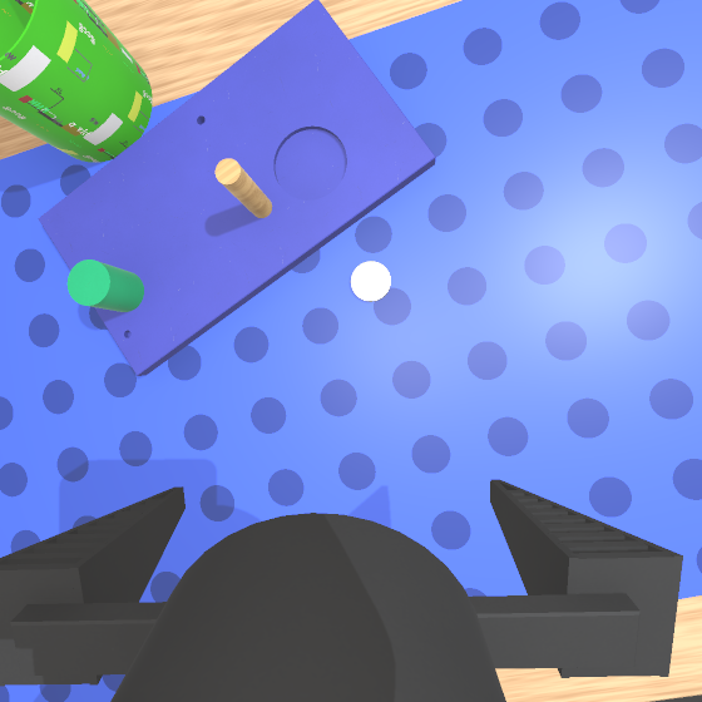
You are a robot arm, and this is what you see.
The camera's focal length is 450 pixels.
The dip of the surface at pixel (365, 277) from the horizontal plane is 0°.
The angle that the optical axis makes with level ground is 83°.
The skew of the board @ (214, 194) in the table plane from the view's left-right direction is 35°.
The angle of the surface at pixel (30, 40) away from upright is 1°.
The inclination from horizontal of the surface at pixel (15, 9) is 89°.
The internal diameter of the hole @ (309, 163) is 4 cm.
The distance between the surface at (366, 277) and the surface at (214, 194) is 10 cm.
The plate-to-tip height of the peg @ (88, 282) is 3 cm.
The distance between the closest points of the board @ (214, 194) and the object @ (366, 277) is 2 cm.
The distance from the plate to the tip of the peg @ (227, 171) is 5 cm.
